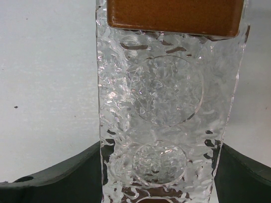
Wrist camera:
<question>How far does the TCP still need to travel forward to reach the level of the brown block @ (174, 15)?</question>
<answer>12 mm.</answer>
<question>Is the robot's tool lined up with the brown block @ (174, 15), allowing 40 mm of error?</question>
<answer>No.</answer>
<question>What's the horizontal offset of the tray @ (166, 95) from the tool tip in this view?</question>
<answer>4 mm right.</answer>
